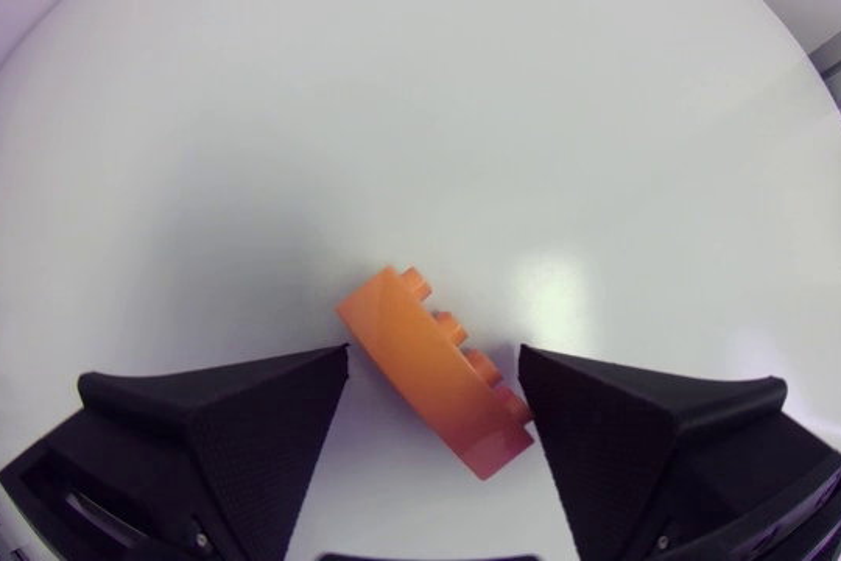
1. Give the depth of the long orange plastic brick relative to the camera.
4.0 inches.
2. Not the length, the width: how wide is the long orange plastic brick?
0.9 inches.
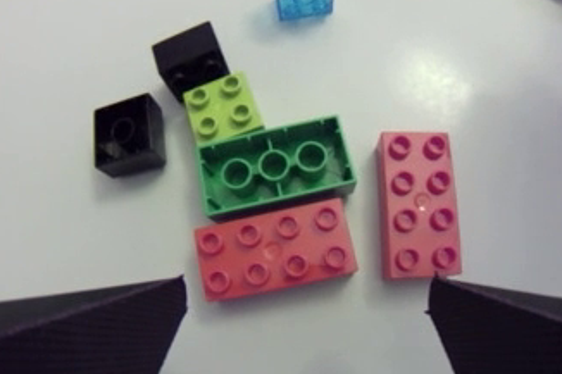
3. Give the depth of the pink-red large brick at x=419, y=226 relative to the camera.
6.1 inches.
